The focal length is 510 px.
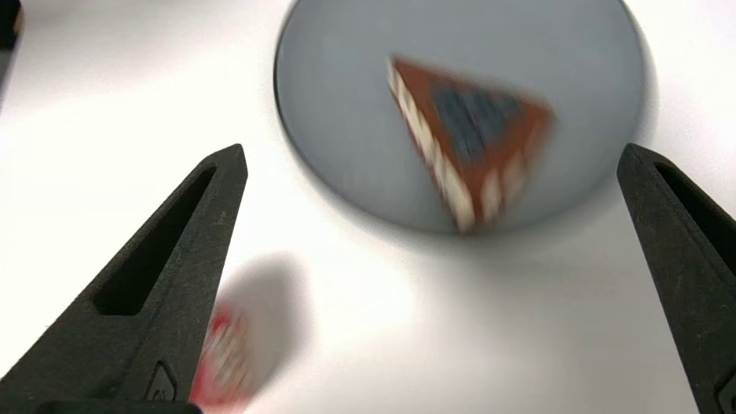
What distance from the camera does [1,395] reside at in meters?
0.068

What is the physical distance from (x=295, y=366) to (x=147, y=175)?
0.479ft

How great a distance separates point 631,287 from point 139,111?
328mm

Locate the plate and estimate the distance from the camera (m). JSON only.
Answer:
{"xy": [351, 53], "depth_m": 0.335}

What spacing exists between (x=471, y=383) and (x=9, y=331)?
0.259 m

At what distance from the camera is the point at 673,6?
37.7 cm

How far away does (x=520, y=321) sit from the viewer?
305 mm

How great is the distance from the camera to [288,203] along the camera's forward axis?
31.7cm

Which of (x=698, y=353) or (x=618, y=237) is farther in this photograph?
(x=618, y=237)

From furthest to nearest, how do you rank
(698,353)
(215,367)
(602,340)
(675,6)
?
(675,6) > (602,340) > (215,367) > (698,353)

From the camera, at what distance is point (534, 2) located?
13.83 inches

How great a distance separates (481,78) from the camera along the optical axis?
1.101 ft

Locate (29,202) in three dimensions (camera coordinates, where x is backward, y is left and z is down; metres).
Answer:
(-0.307, 0.199, -0.003)

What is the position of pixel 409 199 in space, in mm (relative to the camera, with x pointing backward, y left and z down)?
(-310, -25, -5)

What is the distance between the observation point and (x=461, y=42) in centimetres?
34.4

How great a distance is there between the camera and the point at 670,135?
1.123 feet

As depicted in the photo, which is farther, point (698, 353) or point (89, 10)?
point (89, 10)

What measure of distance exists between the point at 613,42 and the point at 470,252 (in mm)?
177
